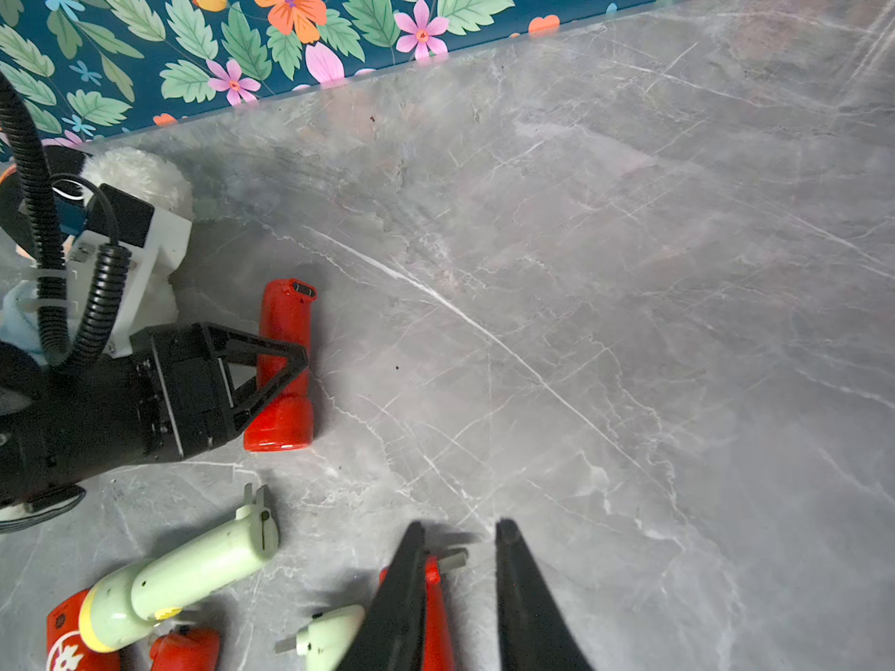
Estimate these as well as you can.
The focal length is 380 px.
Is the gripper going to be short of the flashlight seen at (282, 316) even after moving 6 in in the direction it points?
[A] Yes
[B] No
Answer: [A]
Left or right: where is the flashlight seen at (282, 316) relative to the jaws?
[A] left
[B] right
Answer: [A]
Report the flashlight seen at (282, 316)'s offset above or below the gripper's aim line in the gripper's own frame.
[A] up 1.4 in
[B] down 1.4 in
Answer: [B]
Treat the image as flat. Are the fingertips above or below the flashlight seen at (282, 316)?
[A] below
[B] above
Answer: [A]
